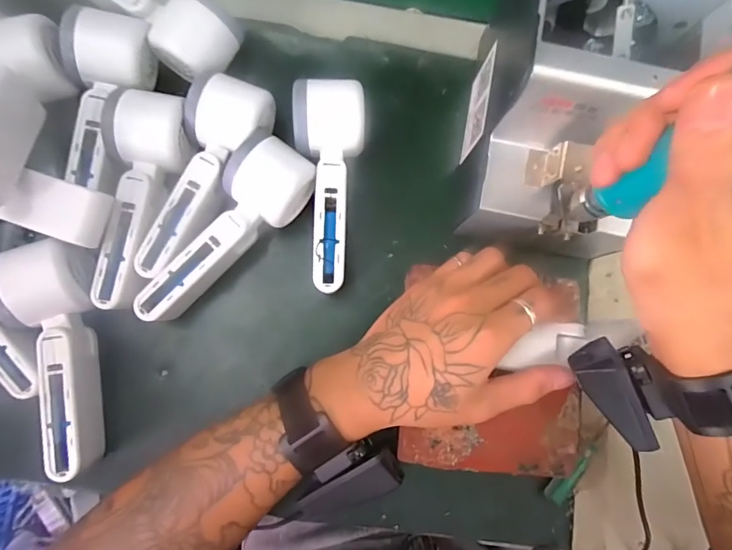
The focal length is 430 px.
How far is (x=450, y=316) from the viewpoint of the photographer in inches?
10.67

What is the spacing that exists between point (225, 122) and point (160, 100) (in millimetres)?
68

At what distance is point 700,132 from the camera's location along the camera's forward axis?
0.508ft

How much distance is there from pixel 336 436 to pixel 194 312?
6.47 inches

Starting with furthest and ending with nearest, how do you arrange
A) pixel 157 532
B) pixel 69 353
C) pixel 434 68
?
pixel 434 68 > pixel 69 353 > pixel 157 532

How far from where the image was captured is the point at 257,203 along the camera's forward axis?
0.33 metres

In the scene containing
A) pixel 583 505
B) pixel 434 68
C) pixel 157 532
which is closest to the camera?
pixel 157 532

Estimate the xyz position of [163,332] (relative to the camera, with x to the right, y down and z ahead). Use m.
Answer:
(-0.161, 0.046, 0.345)

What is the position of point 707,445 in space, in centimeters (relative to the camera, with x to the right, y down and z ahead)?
(18.9, 9.4, 24.0)

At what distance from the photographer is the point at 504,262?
0.29 meters

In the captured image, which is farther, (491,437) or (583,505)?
(583,505)

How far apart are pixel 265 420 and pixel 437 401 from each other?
11.2 centimetres

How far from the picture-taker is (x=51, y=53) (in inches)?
12.82

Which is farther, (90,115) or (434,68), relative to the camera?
(434,68)

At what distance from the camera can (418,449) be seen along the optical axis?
30.9 cm

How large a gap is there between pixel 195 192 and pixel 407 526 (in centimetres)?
30.3

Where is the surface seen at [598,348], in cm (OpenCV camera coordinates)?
(14.4, 4.5, 26.9)

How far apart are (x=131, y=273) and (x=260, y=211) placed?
10.5 centimetres

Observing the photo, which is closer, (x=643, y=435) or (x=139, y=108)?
(x=643, y=435)

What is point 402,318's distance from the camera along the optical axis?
0.937 ft

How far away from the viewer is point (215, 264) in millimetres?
324

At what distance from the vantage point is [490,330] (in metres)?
0.26

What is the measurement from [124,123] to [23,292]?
142 mm
